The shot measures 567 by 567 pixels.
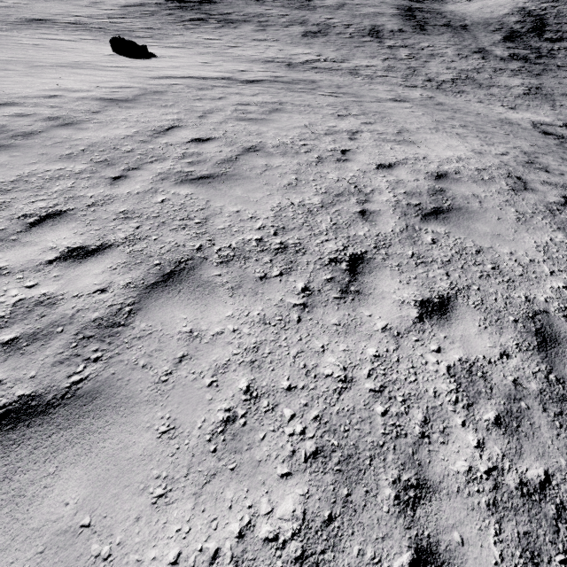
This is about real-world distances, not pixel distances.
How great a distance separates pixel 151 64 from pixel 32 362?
17360 mm

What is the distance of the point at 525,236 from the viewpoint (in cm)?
462

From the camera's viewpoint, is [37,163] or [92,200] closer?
[92,200]

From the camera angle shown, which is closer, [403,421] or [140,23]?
[403,421]

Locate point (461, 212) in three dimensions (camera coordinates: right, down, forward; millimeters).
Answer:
(3128, -1256, 4992)

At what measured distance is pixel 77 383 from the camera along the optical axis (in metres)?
2.19

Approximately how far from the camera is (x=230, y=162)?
5.56 meters

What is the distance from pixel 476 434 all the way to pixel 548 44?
55743 mm

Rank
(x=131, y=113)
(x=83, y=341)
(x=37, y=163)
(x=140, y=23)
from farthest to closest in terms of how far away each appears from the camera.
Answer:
(x=140, y=23), (x=131, y=113), (x=37, y=163), (x=83, y=341)

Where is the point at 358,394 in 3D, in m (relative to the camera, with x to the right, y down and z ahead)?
(0.62, 0.93, 2.36)

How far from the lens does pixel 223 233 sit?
384 cm

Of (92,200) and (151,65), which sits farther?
(151,65)

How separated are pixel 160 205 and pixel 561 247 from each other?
625 centimetres

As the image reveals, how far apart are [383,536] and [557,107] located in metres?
30.8

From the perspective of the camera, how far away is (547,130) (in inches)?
605

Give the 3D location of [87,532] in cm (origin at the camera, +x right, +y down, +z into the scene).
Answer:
(-110, 140, 160)

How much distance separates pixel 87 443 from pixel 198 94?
11.2 metres

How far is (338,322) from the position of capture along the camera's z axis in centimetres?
291

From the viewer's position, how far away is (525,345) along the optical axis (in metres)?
2.96

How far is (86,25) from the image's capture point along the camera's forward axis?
23453mm

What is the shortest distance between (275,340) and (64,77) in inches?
501

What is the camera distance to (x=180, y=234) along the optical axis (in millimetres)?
3736

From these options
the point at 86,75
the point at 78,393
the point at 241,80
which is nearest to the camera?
the point at 78,393
